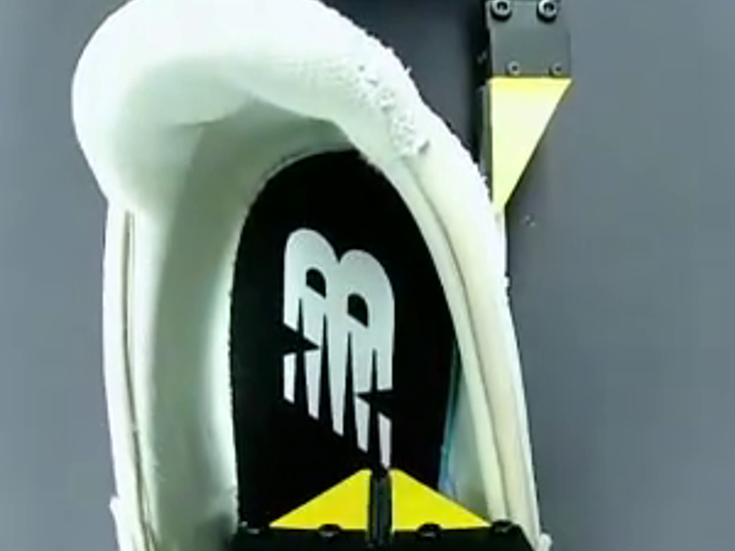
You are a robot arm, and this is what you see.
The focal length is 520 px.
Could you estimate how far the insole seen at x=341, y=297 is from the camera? 12.5 cm.
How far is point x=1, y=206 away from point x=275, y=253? 16.0 cm.
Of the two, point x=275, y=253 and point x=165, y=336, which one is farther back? Point x=275, y=253.
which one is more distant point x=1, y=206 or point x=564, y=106 Point x=1, y=206.
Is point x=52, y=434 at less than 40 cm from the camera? Yes.
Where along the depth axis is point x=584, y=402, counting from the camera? 15.4 cm.
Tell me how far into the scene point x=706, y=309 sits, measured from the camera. 14.8 cm.
